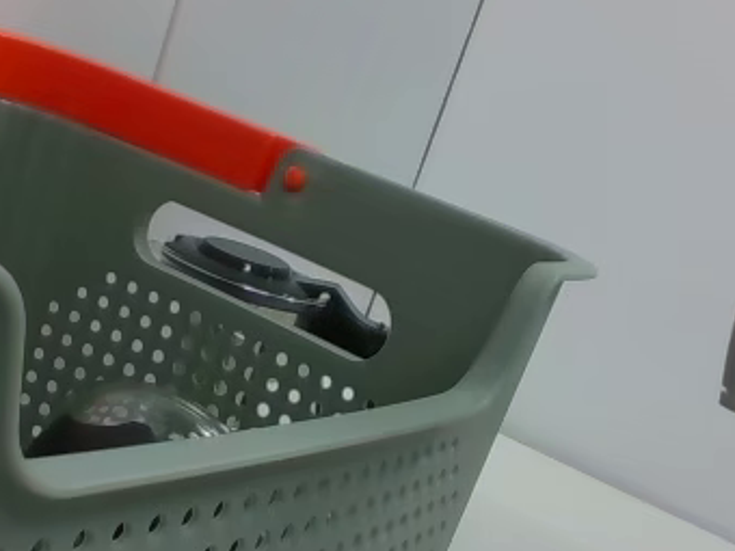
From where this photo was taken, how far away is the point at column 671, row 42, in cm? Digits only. 93.6
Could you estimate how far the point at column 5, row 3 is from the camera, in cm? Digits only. 57.5
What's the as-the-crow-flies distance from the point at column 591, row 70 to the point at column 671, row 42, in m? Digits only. 0.056
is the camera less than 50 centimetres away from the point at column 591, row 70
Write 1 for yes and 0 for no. 0
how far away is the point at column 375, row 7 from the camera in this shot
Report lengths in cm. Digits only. 88.6
